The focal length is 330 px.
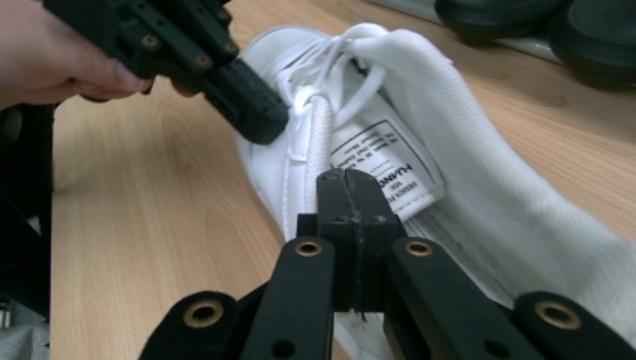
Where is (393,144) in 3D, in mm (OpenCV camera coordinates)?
(32, -15, 134)

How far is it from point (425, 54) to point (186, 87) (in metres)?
0.112

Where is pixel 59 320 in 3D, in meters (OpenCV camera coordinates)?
(-0.171, 0.093, 0.215)

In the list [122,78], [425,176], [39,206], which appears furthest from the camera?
[39,206]

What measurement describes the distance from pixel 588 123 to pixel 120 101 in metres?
0.429

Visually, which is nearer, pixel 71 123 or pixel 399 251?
pixel 399 251

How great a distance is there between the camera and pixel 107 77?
16.6cm

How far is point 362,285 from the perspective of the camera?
0.080 meters

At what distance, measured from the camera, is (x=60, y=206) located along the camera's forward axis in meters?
0.288

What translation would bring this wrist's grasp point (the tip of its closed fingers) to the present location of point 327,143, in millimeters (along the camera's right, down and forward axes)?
(-4, -24, 23)

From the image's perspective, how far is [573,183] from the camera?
0.554 feet

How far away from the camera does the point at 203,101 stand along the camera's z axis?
0.321 metres

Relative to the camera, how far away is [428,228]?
0.146m

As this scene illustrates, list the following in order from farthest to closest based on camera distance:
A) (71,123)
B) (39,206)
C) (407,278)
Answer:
(71,123) → (39,206) → (407,278)

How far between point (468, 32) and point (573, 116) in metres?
0.089

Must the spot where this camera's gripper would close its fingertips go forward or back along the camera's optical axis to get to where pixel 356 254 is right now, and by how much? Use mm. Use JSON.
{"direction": "back", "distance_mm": 32}

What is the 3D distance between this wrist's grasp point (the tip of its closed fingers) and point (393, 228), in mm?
35

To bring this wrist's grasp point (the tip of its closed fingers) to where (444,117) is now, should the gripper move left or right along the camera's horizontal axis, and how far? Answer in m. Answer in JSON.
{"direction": "right", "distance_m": 0.035}

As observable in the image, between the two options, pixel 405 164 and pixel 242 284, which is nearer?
pixel 405 164

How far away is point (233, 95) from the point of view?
15.5 cm

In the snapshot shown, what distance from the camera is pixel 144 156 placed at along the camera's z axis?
0.294 meters

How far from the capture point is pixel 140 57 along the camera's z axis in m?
0.142

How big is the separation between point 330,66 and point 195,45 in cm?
6.4

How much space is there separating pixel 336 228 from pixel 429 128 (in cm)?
6.5

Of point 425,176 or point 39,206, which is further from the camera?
point 39,206

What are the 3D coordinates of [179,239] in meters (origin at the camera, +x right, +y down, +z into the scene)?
(-0.095, 0.041, 0.226)

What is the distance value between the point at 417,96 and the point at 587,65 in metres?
0.130
